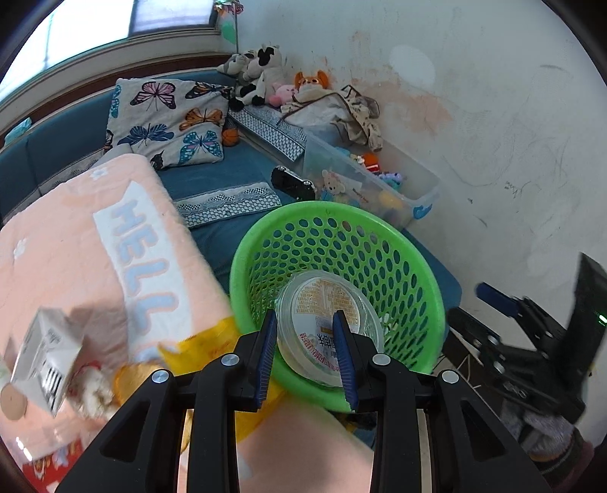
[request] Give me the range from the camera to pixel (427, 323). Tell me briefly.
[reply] In camera coordinates, pixel (427, 323) has a depth of 0.268 m.
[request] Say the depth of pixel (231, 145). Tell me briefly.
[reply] The depth at pixel (231, 145) is 0.992 m.
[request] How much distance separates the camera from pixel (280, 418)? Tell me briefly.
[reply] Pixel (280, 418) has a depth from the camera of 0.164 m.
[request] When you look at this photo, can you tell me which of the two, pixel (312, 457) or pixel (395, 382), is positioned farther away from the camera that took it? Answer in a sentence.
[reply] Comparing pixel (312, 457) with pixel (395, 382), the object at greater depth is pixel (312, 457).
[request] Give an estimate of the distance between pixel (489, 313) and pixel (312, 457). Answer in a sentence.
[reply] In the real scene, pixel (489, 313) and pixel (312, 457) are separated by 0.931 m, point to point.
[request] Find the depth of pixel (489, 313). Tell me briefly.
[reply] The camera is separated from pixel (489, 313) by 0.699 m.
